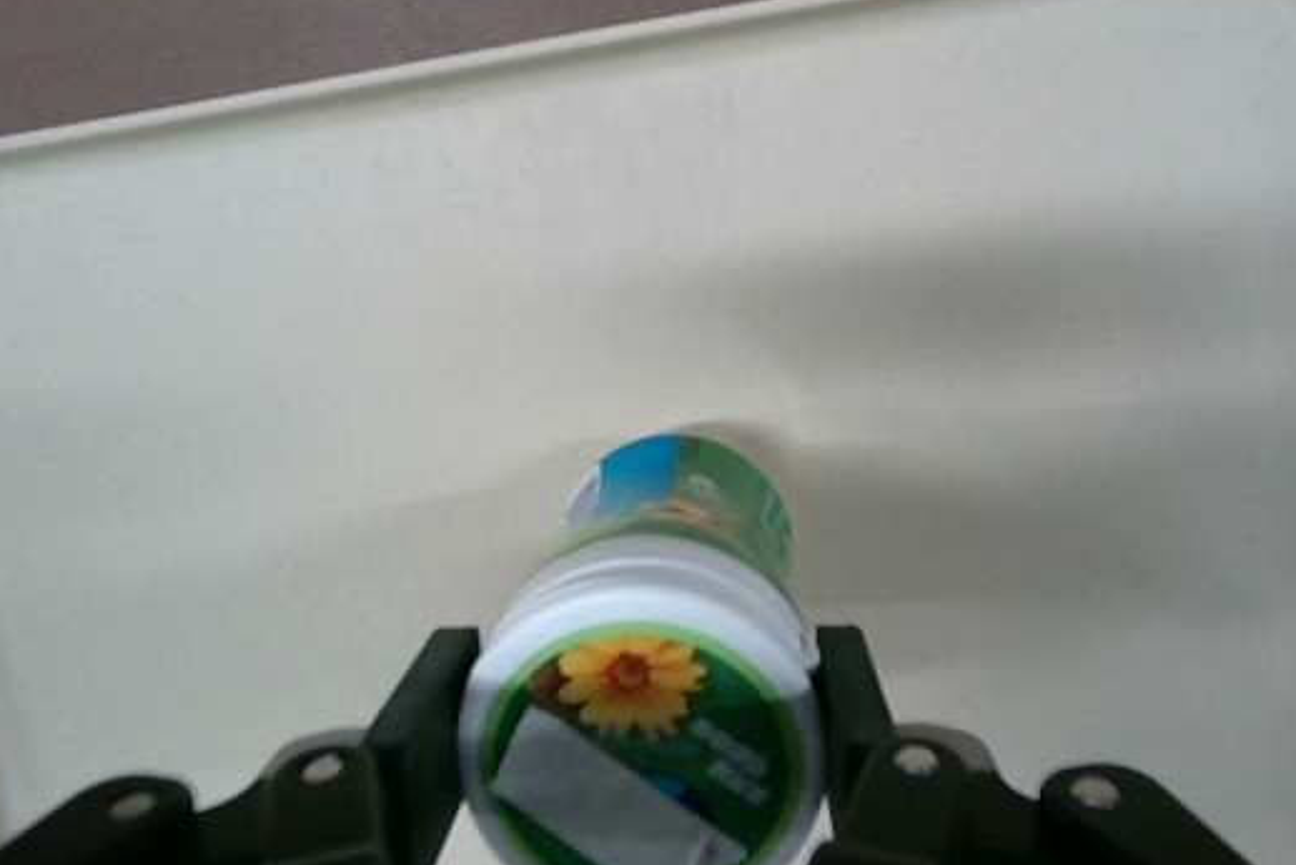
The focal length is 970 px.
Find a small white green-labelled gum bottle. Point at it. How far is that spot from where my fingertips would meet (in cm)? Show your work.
Where the fingertips would meet: pixel (650, 662), depth: about 15.5 cm
Small white green-labelled gum bottle: pixel (640, 730), depth: about 13.6 cm
Forward = object depth - fingertip depth = 13.6 - 15.5 = -1.9 cm
Right of the fingertips: about 0.0 cm
Down from the fingertips: about 0.3 cm
Straight-line distance = sqrt(forward^2 + right^2 + down^2) = sqrt((-1.9)^2 + 0.0^2 + 0.3^2) = 1.9 cm
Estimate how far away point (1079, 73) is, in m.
0.219
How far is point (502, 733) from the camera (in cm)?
13.6
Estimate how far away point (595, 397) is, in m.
0.238
